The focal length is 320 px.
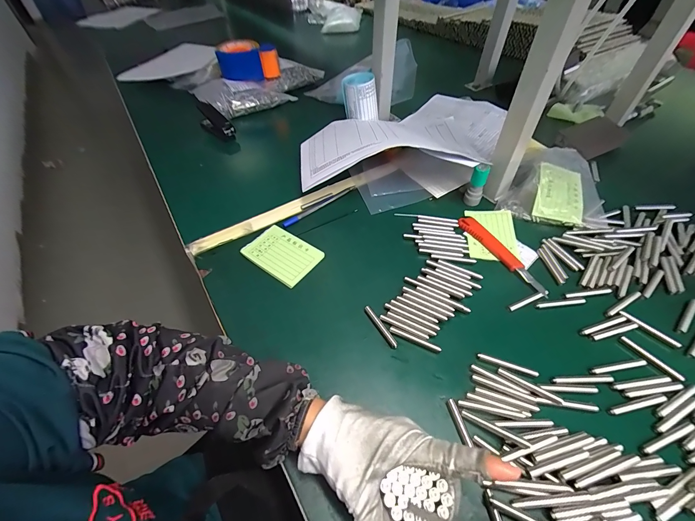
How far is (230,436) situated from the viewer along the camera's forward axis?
258mm

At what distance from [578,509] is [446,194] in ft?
1.310

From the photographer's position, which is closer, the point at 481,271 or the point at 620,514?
the point at 620,514

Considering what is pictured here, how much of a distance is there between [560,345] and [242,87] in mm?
801

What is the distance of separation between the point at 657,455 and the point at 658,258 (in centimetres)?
26.2

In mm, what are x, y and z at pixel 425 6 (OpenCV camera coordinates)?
(309, -1005, 1257)

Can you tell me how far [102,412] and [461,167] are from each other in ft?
1.724

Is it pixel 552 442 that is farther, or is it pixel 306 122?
pixel 306 122

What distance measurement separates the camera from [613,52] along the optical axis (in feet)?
2.701

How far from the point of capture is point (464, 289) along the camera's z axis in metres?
0.392

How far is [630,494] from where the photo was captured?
255mm

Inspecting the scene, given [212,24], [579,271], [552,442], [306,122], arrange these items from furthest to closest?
[212,24] > [306,122] > [579,271] > [552,442]

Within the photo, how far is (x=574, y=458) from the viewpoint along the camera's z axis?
0.270m

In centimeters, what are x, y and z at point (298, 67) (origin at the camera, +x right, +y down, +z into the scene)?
(-12.9, -50.3, 83.0)

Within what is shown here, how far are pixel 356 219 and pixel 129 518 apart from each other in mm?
396

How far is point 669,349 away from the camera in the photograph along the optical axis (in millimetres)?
344

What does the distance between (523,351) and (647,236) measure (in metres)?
0.276

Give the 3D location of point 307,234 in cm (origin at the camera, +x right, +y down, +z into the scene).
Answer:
(-6.0, -3.8, 47.3)

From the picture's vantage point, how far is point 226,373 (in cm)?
26.7

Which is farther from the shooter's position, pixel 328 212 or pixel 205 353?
pixel 328 212

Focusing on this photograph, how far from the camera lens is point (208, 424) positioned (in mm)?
265

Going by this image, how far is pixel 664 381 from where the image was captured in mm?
318

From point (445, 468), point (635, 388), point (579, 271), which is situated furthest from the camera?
point (579, 271)
